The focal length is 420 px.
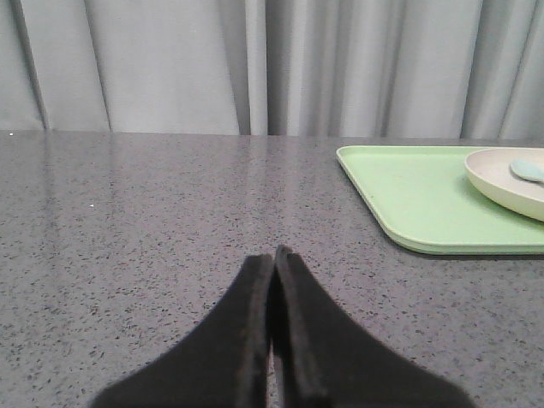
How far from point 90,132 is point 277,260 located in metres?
0.597

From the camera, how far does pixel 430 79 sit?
25.30 inches

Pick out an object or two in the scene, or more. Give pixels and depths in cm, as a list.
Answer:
- tray (408, 195): 43.0 cm

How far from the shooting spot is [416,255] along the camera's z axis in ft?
1.062

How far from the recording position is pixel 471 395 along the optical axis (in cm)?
20.5

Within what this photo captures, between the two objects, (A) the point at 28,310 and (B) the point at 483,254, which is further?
(B) the point at 483,254

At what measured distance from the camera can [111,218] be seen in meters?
0.369

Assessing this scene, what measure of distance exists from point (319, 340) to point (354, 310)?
195 millimetres

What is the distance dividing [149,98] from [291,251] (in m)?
0.411

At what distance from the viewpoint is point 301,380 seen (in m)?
0.067

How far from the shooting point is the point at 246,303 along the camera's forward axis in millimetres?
89

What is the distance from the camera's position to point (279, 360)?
97 mm

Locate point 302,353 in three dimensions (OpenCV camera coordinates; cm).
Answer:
(0.5, 2.5, 7.1)

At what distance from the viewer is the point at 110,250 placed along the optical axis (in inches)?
12.53

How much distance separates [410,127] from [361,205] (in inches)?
12.95

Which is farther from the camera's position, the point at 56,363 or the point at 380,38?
the point at 380,38

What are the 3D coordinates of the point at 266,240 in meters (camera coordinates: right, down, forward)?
(-0.005, 0.030, 0.339)

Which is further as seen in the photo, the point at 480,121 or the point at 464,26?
the point at 480,121
